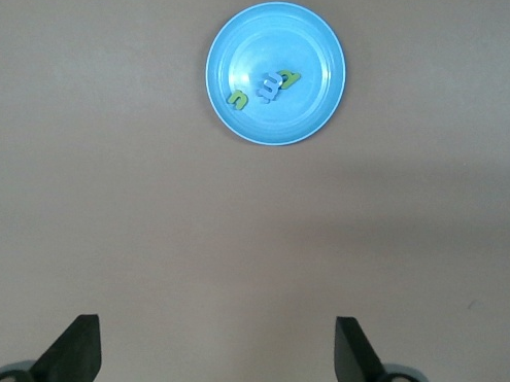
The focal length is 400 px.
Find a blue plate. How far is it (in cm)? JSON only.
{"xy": [274, 42], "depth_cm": 58.0}
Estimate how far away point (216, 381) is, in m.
0.694
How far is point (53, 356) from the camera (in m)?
0.119
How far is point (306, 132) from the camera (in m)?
0.592
